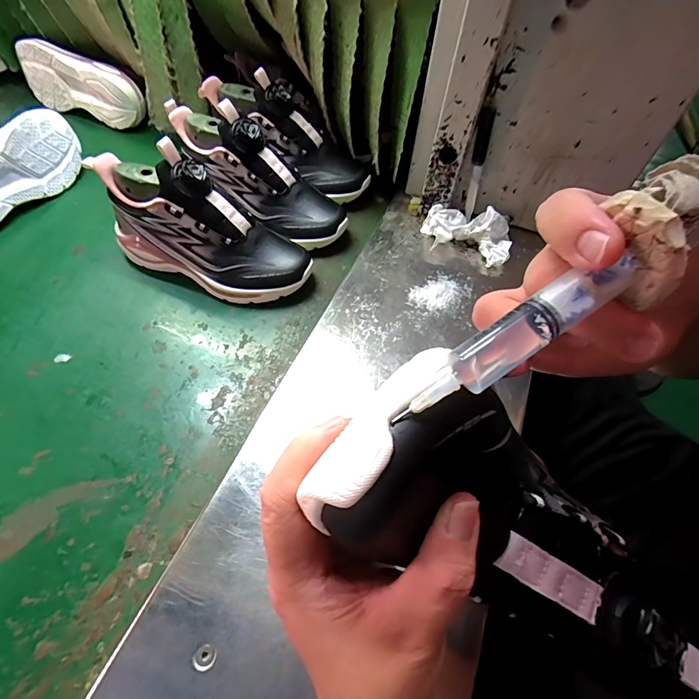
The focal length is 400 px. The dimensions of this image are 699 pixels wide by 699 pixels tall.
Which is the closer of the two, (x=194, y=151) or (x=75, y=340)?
(x=75, y=340)

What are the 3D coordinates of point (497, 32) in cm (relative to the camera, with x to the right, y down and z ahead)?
(14.3, -30.6, 38.5)

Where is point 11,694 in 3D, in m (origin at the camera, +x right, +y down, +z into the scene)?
(-0.239, 0.244, 0.282)

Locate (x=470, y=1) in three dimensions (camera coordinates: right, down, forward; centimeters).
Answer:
(11.0, -31.9, 36.5)

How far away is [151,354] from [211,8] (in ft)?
1.59

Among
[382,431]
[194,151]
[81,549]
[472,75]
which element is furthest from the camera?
[194,151]

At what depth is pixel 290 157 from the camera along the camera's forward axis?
1.917ft

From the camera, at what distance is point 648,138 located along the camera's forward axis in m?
0.43

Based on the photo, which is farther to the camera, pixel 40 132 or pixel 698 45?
pixel 40 132

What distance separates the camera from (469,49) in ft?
1.32

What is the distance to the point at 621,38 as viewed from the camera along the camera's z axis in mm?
373

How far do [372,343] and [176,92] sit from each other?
1.727 ft

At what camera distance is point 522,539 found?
16.7 cm

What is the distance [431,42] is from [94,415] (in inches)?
21.28

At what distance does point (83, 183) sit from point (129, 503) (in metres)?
0.51

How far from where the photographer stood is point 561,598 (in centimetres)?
16.8

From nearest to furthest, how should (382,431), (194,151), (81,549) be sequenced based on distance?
(382,431) → (81,549) → (194,151)

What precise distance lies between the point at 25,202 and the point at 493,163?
65.4 cm

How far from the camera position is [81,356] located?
1.461ft

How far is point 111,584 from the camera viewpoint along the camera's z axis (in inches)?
12.70

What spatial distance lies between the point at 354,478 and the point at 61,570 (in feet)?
1.12

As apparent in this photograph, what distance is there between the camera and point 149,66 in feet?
1.96

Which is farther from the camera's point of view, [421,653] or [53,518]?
[53,518]
